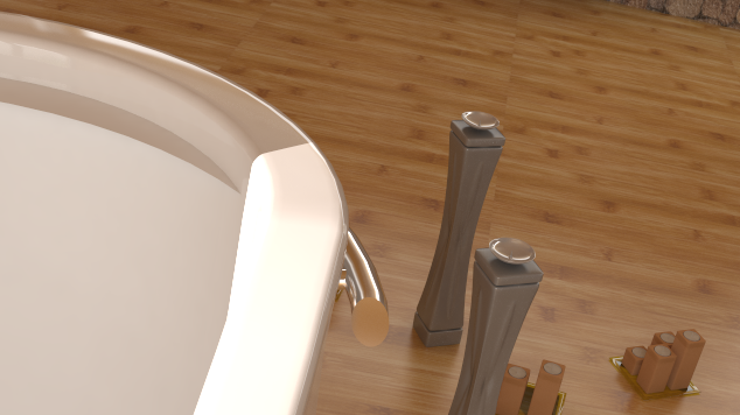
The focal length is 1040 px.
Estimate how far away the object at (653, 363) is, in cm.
209.9
